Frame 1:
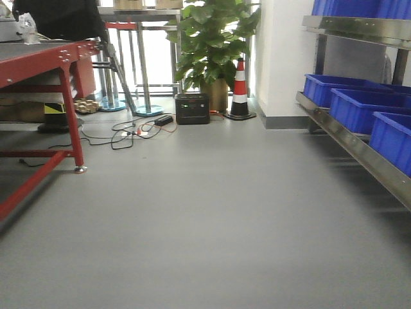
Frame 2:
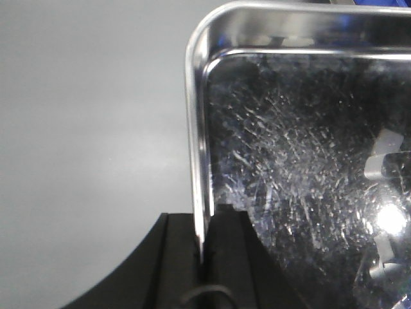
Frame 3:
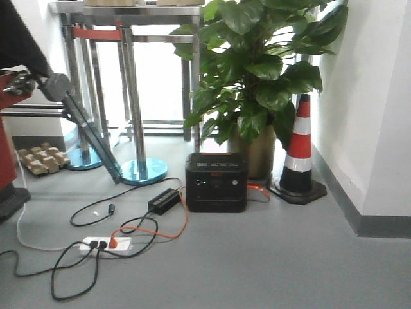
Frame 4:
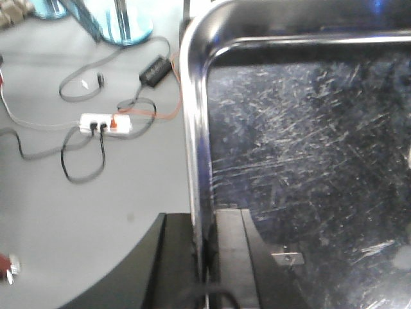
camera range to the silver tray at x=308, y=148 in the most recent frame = 20 cm
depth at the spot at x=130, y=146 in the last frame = 148 cm
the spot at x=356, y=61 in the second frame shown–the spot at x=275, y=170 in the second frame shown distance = 8 cm
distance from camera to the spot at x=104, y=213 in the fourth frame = 128 cm
